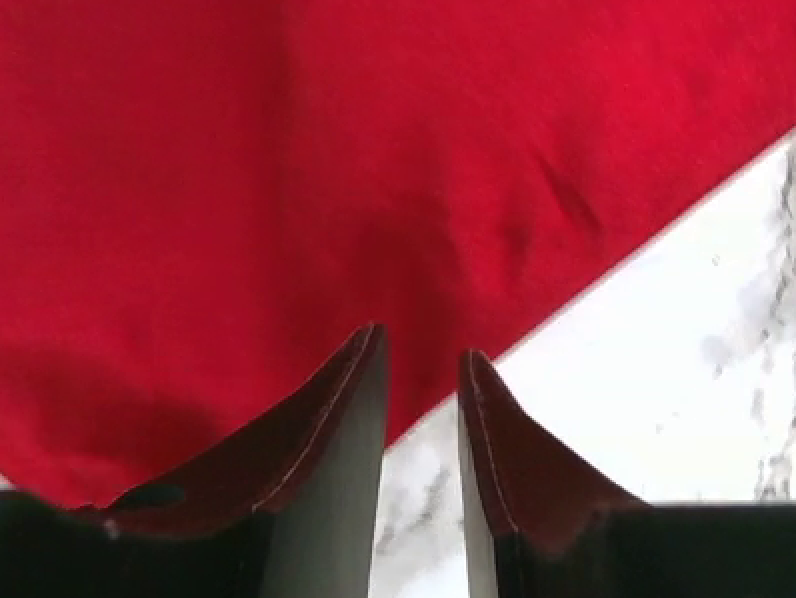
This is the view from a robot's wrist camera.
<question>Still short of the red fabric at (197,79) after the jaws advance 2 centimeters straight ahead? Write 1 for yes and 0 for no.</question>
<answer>1</answer>
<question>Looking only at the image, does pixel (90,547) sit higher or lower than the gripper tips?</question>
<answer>Lower</answer>
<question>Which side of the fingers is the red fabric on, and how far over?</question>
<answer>Left by 4.2 centimeters</answer>
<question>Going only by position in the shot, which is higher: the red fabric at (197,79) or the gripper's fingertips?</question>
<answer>The red fabric at (197,79)</answer>
